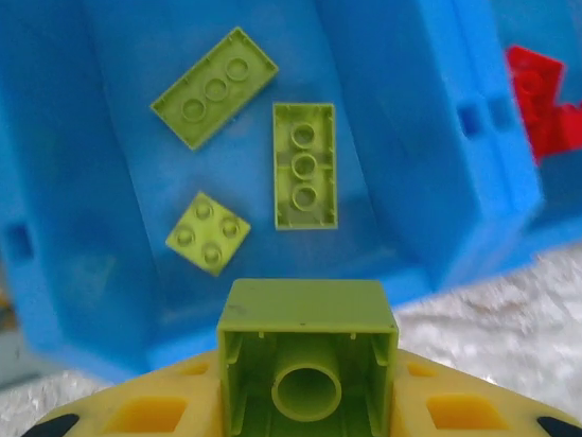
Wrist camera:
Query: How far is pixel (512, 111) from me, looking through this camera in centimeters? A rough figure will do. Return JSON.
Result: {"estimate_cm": 13}
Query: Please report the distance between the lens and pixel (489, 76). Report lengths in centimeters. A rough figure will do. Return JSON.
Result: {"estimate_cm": 13}
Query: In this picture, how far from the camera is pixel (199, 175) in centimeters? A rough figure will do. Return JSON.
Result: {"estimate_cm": 23}
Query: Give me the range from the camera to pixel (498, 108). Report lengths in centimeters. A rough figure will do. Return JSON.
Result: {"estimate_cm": 13}
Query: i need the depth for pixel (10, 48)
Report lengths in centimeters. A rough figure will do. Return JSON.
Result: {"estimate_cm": 14}
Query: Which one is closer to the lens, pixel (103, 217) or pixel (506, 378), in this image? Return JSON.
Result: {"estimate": "pixel (103, 217)"}
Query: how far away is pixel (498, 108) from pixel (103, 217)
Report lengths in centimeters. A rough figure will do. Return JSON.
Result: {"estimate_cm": 15}
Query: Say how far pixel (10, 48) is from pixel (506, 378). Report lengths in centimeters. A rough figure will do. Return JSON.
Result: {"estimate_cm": 29}
